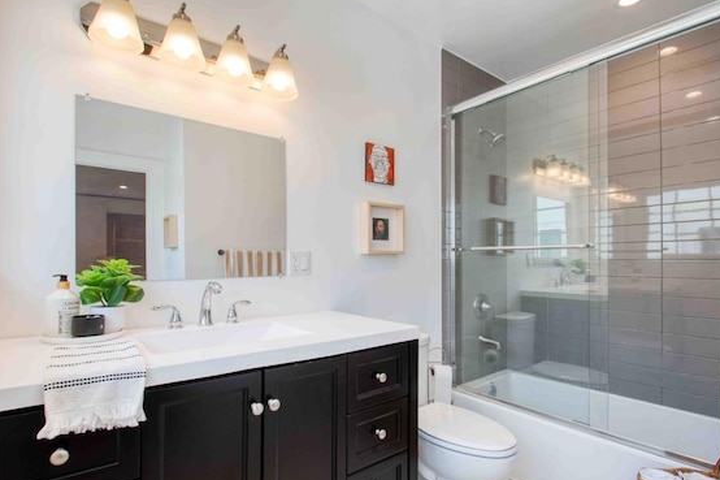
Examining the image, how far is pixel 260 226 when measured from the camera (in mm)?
1622

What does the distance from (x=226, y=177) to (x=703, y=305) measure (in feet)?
8.56

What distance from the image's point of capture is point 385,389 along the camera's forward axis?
1293mm

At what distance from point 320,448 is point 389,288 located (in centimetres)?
106

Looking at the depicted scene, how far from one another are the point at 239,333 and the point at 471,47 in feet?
7.20

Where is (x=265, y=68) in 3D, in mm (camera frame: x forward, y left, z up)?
(1634, 400, 725)

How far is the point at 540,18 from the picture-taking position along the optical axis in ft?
7.19

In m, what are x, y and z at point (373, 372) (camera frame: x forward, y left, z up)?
(1.27, -0.04, -0.44)

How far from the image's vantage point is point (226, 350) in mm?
1008

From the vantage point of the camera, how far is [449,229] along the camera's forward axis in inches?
96.2

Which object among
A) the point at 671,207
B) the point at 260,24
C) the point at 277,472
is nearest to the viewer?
the point at 277,472

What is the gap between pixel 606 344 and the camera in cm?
251

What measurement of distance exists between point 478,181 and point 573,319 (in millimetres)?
1072

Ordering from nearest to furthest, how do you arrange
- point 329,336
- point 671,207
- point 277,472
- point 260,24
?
point 277,472 → point 329,336 → point 260,24 → point 671,207

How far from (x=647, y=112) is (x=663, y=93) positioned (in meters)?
0.12

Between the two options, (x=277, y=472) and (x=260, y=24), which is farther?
(x=260, y=24)

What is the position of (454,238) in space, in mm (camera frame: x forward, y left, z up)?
(2465, -596, 7)

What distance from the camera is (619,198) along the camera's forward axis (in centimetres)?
252

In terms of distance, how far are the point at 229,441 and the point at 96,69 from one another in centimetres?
124

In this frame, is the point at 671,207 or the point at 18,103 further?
the point at 671,207

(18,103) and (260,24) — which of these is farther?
(260,24)

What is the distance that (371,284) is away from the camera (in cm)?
200

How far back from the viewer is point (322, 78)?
1.85 metres
